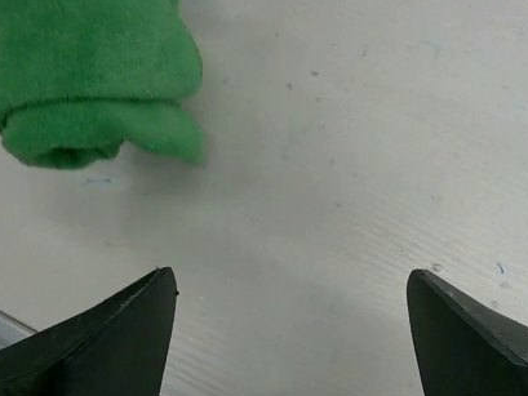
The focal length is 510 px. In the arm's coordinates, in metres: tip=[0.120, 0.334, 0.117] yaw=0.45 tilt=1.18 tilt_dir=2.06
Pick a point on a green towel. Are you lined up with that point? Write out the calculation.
Green towel: at (88, 56)
Spot straight below the gripper: (315, 321)
Gap right in the picture ~ -0.071 m
Gap up in the picture ~ 0.081 m
Picture right, in the arm's axes = (cos(yaw), sin(yaw)) = (cos(0.45), sin(0.45)) = (0.900, 0.435)
Picture up, in the arm's axes = (-sin(yaw), cos(yaw)) = (-0.435, 0.900)
Move = gap right * picture right + gap up * picture up = -0.071 * (0.900, 0.435) + 0.081 * (-0.435, 0.900) = (-0.099, 0.042) m
New position = tip + move = (0.120, 0.334) + (-0.099, 0.042) = (0.021, 0.376) m
Distance to move = sqrt((-0.099)**2 + 0.042**2) = 0.108 m
Lined up (within 0.02 m)? 0.108 >= 0.02, so no
